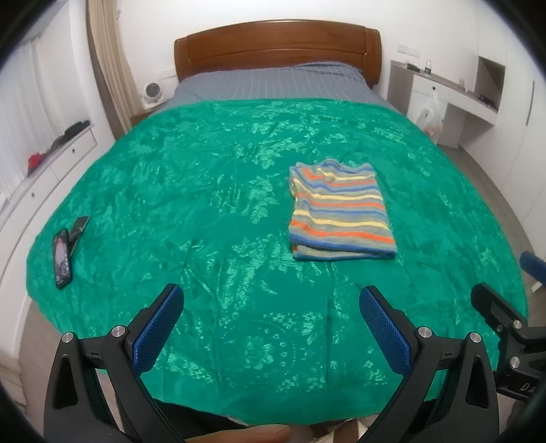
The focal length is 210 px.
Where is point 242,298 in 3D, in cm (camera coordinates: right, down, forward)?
(-4.1, 10.8, 29.9)

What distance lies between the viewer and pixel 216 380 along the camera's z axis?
22.9 centimetres

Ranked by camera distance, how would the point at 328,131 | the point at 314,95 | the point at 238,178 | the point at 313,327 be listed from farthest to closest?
the point at 314,95
the point at 328,131
the point at 238,178
the point at 313,327

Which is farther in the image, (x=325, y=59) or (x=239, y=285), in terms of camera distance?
(x=325, y=59)

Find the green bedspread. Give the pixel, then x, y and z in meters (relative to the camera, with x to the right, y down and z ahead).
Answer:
(212,190), at (-0.134, -0.082, 0.470)

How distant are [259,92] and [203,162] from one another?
0.908 m

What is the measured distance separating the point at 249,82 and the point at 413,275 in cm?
150.6

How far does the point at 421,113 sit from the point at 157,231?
1868 millimetres

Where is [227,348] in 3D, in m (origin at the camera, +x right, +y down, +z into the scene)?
(-0.060, 0.172, 0.255)

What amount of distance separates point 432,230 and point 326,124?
550 mm

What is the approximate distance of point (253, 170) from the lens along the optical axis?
0.513m

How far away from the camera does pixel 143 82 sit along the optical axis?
1.611 metres

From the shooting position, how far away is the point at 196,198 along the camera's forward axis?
45.5cm

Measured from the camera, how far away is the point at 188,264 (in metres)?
0.340

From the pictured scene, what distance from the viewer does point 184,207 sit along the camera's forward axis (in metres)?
0.440

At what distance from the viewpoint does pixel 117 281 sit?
0.314m

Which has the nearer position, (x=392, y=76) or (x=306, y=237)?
(x=306, y=237)

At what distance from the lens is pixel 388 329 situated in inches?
2.92
